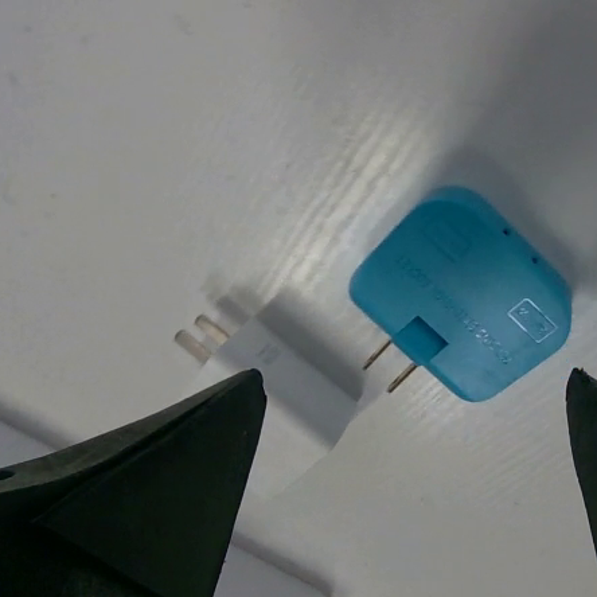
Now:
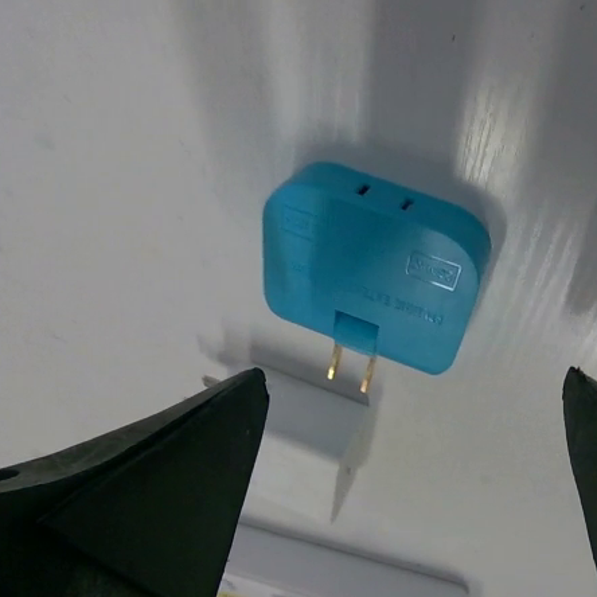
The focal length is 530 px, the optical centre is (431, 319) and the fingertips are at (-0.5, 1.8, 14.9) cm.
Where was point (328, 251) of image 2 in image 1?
[452, 268]
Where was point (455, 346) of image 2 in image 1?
[504, 385]
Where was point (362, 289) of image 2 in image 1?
[457, 310]
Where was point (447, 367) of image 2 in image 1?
[483, 399]
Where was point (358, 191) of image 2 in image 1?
[503, 231]
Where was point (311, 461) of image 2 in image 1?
[301, 439]
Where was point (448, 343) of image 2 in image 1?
[500, 381]
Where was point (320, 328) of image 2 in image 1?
[386, 324]
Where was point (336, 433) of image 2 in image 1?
[332, 419]
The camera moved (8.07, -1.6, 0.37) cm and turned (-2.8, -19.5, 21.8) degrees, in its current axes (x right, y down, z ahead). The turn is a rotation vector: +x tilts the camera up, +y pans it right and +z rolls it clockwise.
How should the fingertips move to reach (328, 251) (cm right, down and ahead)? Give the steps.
Match in image 1: (452, 268)
Lens distortion: small
With the camera's turn undone = (452, 268) rotated by (2.8, 19.5, -21.8) degrees = (611, 197)
Shift in x = 611 - 328 = 283 px
Pixels from centre = 611 - 431 = 180 px
Depth = (focal length · move right - pixels from centre · move ahead) / shift = (530 · 8.07 - 180 · 0.37) / 283 = (4277.1 - 66.6) / 283 = 4210.5 / 283 = 14.9 cm
Right of the camera = (x - centre x) · depth / focal length = (328 - 431) · 14.9 / 530 = -2.9 cm
Down from the camera = (y - centre y) · depth / focal length = (251 - 319) · 14.9 / 530 = -1.9 cm
From the fingertips = (right, down, depth) - fingertips = (-2.9, -1.9, 14.9) - (-0.5, 1.8, 14.9) = (-2.4, -3.7, 0.0) cm
If I closed now, would that point be between the fingertips? no
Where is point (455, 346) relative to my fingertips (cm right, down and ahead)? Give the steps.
Match in image 1: (504, 385)
Lens distortion: small
With the camera's turn undone = (504, 385) rotated by (2.8, 19.5, -21.8) degrees = (717, 293)
Shift in x = 717 - 455 = 262 px
Pixels from centre = 717 - 431 = 286 px
Depth = (focal length · move right - pixels from centre · move ahead) / shift = (530 · 8.07 - 286 · 0.37) / 262 = (4277.1 - 105.82) / 262 = 4171.28 / 262 = 15.9 cm
Right of the camera = (x - centre x) · depth / focal length = (455 - 431) · 15.9 / 530 = 0.7 cm
Down from the camera = (y - centre y) · depth / focal length = (346 - 319) · 15.9 / 530 = 0.8 cm
From the fingertips = (right, down, depth) - fingertips = (0.7, 0.8, 15.9) - (-0.5, 1.8, 14.9) = (1.2, -1.0, 1.0) cm
If I closed now, would that point be between the fingertips? maybe
